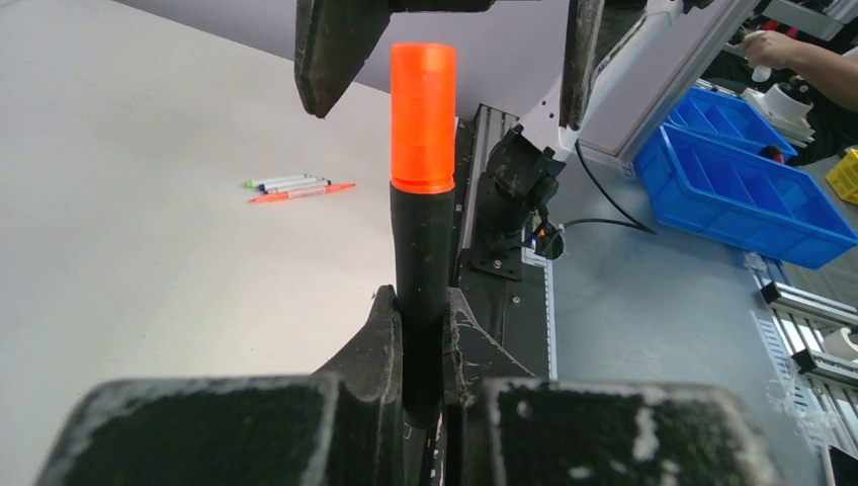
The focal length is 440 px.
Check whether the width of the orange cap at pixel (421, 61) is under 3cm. Yes.
